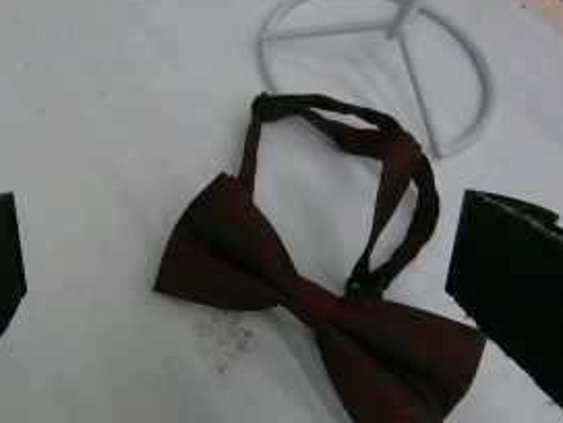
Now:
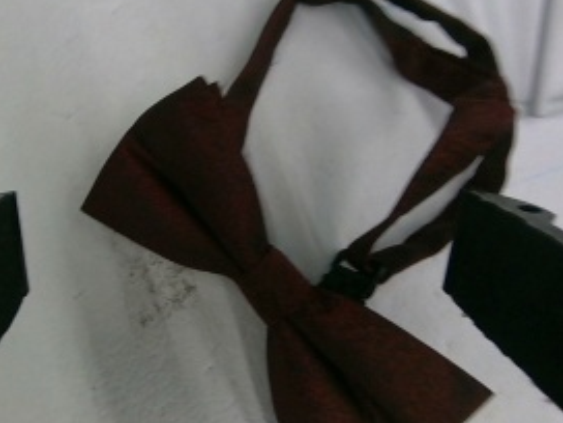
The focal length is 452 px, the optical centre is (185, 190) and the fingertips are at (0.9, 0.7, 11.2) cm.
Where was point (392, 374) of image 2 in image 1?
[416, 339]
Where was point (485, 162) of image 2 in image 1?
[420, 191]
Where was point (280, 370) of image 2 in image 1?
[337, 365]
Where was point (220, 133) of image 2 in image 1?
[245, 204]
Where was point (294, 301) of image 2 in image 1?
[331, 306]
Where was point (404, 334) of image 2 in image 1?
[412, 309]
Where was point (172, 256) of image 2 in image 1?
[230, 305]
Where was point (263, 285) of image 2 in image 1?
[306, 299]
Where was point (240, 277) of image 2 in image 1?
[286, 299]
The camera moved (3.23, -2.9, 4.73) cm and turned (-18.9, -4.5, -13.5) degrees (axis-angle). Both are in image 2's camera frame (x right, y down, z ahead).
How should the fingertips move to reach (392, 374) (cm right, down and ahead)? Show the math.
Same point in image 1: (416, 339)
Lens distortion: small
Corrected for the turn = (416, 339) rotated by (18.9, 4.5, 13.5) degrees = (421, 240)
Disparity in y = 240 - 374 = -134 px
Pixels from centre = 240 - 190 = 50 px
Depth = (focal length · move down - pixels from centre · move ahead) / disparity = (452 · (-2.9) - 50 · 4.73) / (-134) = (-1310.8 - 236.5) / (-134) = -1547.3 / (-134) = 11.5 cm
Right of the camera = (x - centre x) · depth / focal length = (392 - 185) · 11.5 / 452 = 5.3 cm
Down from the camera = (y - centre y) · depth / focal length = (374 - 190) · 11.5 / 452 = 4.7 cm
Offset = (right, down, depth) - fingertips = (5.3, 4.7, 11.5) - (0.9, 0.7, 11.2) = (4.4, 4.0, 0.3) cm
Would closing now pinch that exact spot? no
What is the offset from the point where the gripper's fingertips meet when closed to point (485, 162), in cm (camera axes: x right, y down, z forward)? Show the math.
Same point in image 1: (420, 191)
Lens distortion: small
Corrected for the turn = (420, 191) rotated by (18.9, 4.5, 13.5) degrees = (487, 100)
Disparity in y = 100 - 162 = -62 px
Pixels from centre = 100 - 190 = -90 px
Depth = (focal length · move down - pixels from centre · move ahead) / disparity = (452 · (-2.9) - (-90) · 4.73) / (-62) = (-1310.8 - (-425.7)) / (-62) = -885.1 / (-62) = 14.3 cm
Right of the camera = (x - centre x) · depth / focal length = (485 - 185) · 14.3 / 452 = 9.5 cm
Down from the camera = (y - centre y) · depth / focal length = (162 - 190) · 14.3 / 452 = -0.9 cm
Offset = (right, down, depth) - fingertips = (9.5, -0.9, 14.3) - (0.9, 0.7, 11.2) = (8.6, -1.6, 3.1) cm
Would closing now pinch that exact spot? no
